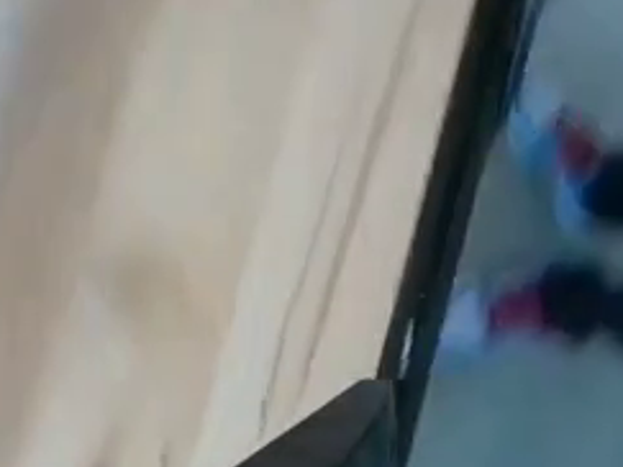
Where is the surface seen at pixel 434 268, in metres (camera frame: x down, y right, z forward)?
(0.012, 0.042, 0.278)

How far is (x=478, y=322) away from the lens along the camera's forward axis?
46.65 inches

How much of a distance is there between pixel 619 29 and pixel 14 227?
132.7 cm

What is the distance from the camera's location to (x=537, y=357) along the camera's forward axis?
126.4cm

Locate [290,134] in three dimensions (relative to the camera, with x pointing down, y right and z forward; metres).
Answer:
(-0.029, -0.005, 0.255)

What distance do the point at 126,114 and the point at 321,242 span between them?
66mm

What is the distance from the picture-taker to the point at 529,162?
1.238m

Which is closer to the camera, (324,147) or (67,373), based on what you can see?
(67,373)

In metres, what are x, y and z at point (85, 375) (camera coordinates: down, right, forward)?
(0.038, -0.058, 0.233)

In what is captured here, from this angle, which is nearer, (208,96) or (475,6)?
(208,96)

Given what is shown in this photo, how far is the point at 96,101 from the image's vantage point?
9.11 inches

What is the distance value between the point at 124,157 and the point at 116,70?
0.89 inches

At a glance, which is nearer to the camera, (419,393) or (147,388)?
(147,388)

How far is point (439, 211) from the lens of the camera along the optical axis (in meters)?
0.278

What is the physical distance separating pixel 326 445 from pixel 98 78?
0.170m

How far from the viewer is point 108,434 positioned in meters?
0.235

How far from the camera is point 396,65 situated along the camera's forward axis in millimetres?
269

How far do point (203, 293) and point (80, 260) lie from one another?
0.034m

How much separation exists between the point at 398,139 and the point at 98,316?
105 millimetres

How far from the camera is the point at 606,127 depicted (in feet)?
4.457

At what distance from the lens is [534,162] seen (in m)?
1.236
